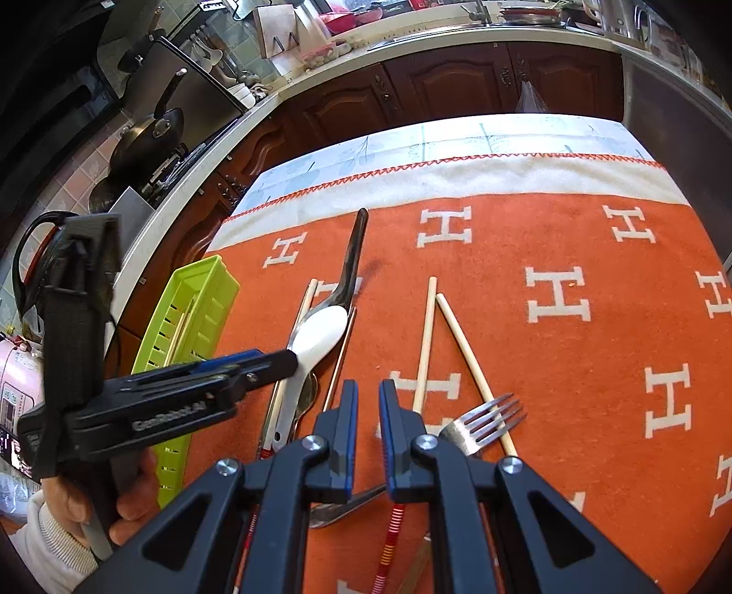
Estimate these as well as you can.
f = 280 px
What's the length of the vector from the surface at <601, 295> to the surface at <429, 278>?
129 mm
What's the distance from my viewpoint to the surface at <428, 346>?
175 mm
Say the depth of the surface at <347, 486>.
67 mm
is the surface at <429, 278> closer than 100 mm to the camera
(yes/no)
no
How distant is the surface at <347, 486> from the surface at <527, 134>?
391 mm
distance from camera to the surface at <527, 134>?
254 mm
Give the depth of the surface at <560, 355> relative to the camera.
139 mm
